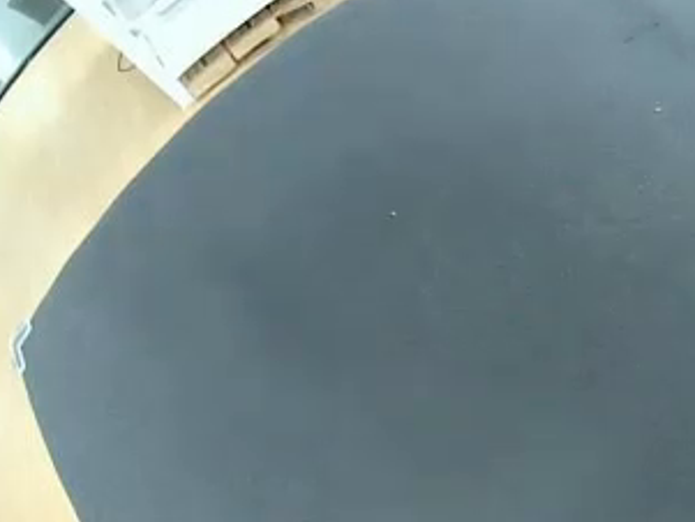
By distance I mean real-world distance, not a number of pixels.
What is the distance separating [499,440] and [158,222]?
28.1 cm

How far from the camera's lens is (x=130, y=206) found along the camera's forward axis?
0.368m

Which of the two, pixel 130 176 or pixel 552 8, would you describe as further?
pixel 130 176

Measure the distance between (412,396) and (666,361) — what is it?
13.4 centimetres

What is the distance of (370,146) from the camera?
0.301 m

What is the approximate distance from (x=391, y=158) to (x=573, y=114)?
11.3 cm

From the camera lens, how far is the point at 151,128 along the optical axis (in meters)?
1.576

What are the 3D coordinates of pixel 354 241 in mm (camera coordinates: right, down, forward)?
(4, -11, 283)

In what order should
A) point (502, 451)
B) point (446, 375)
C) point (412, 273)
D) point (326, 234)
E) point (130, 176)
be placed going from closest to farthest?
1. point (502, 451)
2. point (446, 375)
3. point (412, 273)
4. point (326, 234)
5. point (130, 176)

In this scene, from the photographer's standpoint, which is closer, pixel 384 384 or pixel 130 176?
pixel 384 384

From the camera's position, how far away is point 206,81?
5.037 feet

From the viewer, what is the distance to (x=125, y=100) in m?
1.713

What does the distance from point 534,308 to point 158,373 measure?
242mm

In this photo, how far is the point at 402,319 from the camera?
0.844ft

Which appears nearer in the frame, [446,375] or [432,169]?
[446,375]

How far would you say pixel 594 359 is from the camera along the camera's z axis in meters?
0.215

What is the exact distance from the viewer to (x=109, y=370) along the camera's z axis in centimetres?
32.7

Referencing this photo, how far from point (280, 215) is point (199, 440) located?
0.147 metres

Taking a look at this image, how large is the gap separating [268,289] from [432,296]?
0.330 ft

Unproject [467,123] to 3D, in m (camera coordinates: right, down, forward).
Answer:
(0.068, -0.086, 0.284)

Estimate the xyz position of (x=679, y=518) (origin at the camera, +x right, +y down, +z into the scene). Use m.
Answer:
(0.160, 0.123, 0.172)

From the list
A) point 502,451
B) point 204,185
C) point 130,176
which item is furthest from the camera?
point 130,176

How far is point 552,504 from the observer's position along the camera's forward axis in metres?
0.199
